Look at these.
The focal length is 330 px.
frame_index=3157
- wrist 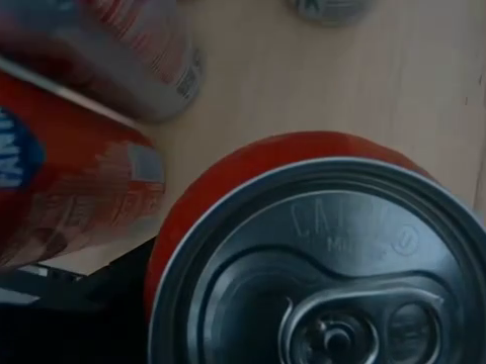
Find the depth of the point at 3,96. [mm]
approx. 85 millimeters

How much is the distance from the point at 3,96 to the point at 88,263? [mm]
approx. 126 millimeters

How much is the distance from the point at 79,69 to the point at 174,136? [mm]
approx. 80 millimeters

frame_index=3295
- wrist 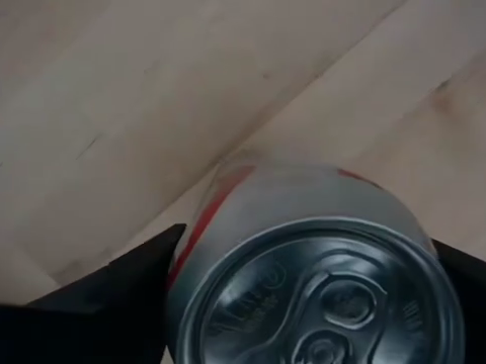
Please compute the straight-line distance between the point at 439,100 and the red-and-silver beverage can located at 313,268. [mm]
approx. 164 millimeters

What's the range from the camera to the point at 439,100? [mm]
approx. 182 millimeters

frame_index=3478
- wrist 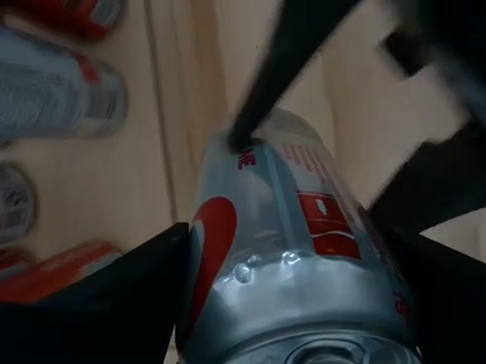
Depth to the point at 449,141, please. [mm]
approx. 140 millimeters

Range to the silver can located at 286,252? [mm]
approx. 67 millimeters

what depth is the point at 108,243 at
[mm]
approx. 256 millimeters

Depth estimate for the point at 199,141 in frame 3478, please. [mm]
approx. 385 millimeters

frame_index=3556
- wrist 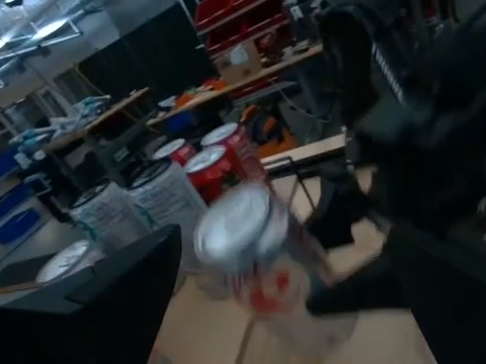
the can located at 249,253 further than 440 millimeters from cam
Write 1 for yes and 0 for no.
0

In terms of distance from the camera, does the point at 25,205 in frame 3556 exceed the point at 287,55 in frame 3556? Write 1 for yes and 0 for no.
1

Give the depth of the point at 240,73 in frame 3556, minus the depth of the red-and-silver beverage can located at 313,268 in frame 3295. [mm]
2646 millimeters

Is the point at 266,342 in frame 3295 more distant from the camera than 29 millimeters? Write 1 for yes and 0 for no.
1

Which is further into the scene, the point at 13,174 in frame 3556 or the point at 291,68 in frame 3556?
the point at 13,174 in frame 3556

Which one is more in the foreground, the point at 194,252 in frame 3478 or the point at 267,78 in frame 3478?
the point at 194,252 in frame 3478

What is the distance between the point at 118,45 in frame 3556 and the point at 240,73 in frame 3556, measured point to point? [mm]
approx. 2629 millimeters

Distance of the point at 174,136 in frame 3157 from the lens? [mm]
approx. 188 millimeters

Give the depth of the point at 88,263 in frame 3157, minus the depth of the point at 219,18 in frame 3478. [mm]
-177 millimeters

